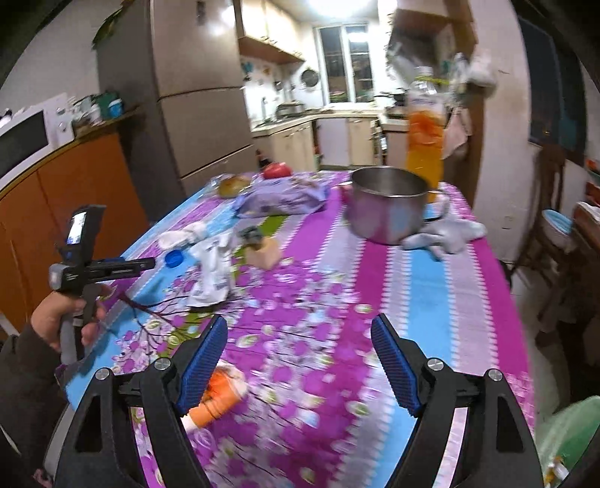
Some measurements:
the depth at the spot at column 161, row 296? 318 millimetres
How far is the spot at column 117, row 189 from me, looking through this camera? 733 millimetres
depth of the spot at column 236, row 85 933 millimetres
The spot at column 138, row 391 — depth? 60 millimetres
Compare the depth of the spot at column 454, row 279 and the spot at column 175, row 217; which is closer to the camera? the spot at column 454, row 279
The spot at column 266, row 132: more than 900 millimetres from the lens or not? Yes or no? yes
